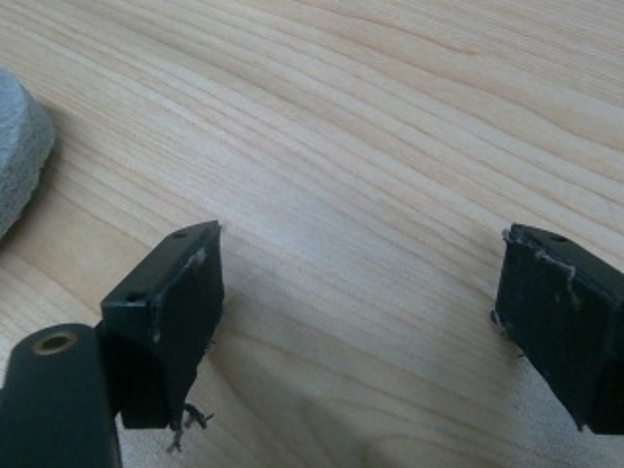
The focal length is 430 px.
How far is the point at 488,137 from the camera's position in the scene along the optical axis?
0.425 ft

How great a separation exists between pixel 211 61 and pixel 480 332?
0.12m

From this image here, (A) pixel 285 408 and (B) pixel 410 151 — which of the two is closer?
(A) pixel 285 408

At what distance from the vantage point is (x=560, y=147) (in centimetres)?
12.7

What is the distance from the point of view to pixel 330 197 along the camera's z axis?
12.0 centimetres

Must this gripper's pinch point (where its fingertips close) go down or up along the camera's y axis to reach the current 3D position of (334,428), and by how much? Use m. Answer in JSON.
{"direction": "down", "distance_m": 0.035}

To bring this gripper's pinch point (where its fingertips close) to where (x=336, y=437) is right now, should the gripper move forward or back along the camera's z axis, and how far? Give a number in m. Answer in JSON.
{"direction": "back", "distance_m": 0.022}

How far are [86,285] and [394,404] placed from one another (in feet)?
0.27

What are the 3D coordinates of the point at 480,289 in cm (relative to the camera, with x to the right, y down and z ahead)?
(4.2, 1.4, 10.6)

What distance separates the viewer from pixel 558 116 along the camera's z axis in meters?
0.13

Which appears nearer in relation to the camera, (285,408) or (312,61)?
(285,408)

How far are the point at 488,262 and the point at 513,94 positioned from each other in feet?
0.21

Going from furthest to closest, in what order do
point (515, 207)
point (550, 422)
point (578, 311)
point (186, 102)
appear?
1. point (186, 102)
2. point (515, 207)
3. point (550, 422)
4. point (578, 311)

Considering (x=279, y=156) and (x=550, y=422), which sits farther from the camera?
(x=279, y=156)

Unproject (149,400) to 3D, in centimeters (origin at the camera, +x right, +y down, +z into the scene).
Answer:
(-2.4, 2.4, 6.2)

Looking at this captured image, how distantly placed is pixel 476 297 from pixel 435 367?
0.02 meters

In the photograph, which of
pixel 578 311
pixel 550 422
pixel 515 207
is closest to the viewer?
pixel 578 311

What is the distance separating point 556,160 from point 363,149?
58 millimetres

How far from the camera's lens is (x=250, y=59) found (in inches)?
5.83

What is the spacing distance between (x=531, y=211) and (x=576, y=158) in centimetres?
2.6

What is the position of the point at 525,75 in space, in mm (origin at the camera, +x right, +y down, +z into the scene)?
(73, -54, 143)

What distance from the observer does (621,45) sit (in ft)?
0.49

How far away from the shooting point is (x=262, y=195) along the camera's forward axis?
0.12 m

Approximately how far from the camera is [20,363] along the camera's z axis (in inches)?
2.00

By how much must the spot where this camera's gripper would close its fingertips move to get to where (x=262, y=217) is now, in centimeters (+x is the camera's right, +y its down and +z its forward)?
(-2.4, -1.1, 0.5)

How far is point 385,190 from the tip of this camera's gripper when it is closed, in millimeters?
23

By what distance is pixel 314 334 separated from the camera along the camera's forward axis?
10.1cm
